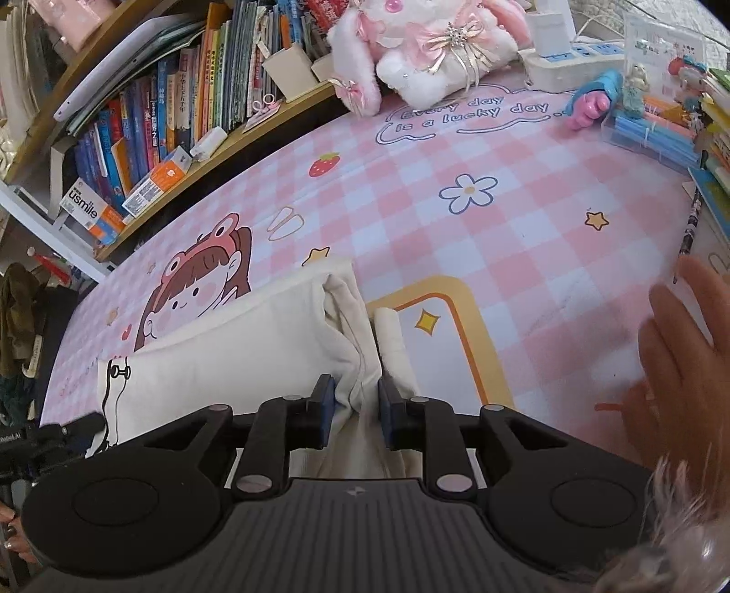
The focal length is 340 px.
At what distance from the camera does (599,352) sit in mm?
132

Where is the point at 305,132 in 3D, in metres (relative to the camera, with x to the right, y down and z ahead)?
(-0.067, -0.241, 0.437)

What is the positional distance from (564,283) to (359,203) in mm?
174

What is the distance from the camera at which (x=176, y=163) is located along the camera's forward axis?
0.46 meters

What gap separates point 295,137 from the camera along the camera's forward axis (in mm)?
443

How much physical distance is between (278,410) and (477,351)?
115mm

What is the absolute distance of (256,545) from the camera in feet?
0.14

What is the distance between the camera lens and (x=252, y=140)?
44.2cm

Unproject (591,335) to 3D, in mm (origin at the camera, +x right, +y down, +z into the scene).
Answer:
(118, 16, 138)

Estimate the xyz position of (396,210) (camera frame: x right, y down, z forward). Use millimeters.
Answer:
(33, -70, 249)

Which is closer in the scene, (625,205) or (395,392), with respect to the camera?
(395,392)

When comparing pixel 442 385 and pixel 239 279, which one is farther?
pixel 239 279

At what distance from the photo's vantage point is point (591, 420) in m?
0.12

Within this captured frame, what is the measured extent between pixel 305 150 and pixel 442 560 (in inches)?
16.57

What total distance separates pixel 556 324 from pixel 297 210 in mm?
247

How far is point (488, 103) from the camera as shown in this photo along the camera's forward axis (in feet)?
0.89

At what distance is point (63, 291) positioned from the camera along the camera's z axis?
25.12 inches

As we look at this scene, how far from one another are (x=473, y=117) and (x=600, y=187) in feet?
0.48

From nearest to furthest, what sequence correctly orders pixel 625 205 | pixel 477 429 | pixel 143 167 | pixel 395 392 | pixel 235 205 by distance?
1. pixel 477 429
2. pixel 395 392
3. pixel 625 205
4. pixel 235 205
5. pixel 143 167

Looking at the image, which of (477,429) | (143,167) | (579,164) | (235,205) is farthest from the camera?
(143,167)

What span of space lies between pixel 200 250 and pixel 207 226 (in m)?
0.04

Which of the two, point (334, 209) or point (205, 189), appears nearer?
point (334, 209)

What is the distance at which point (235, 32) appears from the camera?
0.35 metres
